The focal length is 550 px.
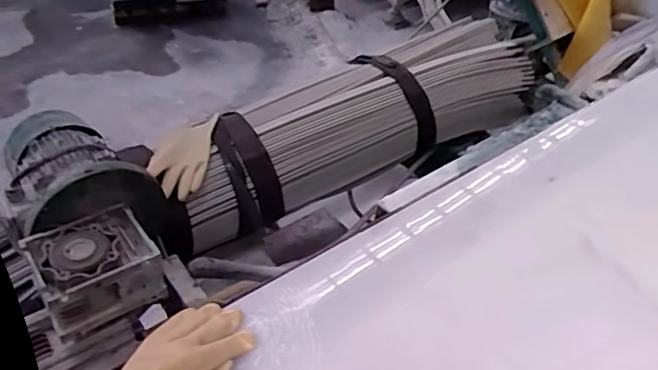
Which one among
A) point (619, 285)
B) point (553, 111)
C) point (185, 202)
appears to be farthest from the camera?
point (553, 111)

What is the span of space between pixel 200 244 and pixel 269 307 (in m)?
0.358

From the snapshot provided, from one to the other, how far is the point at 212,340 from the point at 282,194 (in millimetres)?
422

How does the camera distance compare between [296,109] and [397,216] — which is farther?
[296,109]

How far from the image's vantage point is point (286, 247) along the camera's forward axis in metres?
1.303

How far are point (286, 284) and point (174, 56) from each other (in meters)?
2.253

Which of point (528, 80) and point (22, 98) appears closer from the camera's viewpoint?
point (528, 80)

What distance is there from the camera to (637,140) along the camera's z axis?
1.044m

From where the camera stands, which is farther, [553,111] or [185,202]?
[553,111]

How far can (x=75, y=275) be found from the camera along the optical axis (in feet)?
2.210

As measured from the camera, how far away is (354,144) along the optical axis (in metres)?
1.119

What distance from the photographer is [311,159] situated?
1090mm

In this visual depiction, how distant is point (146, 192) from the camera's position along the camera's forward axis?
2.617 ft

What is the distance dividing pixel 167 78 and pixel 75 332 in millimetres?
2005

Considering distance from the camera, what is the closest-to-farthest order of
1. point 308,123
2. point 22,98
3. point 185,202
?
point 185,202 < point 308,123 < point 22,98

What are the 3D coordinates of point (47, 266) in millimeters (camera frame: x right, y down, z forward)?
(-356, 103, 695)

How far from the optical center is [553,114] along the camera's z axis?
4.084ft

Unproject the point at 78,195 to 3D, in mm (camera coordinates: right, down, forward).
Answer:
(-340, 14, 746)

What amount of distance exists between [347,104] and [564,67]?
639 mm

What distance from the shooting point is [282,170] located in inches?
42.05

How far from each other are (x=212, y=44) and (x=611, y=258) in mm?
2257

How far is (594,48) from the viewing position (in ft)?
4.501

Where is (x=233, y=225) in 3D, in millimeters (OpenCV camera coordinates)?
(-182, 77, 1053)
